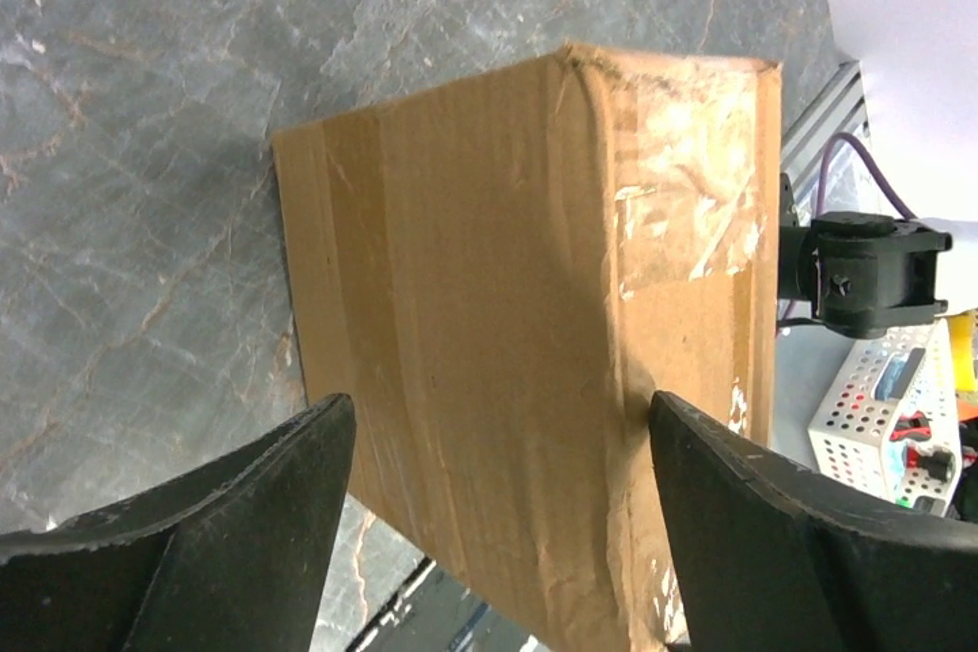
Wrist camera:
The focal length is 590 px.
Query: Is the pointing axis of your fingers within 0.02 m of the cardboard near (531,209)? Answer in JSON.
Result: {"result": false}
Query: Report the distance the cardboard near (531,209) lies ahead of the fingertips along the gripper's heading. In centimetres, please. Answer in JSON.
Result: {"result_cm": 3}
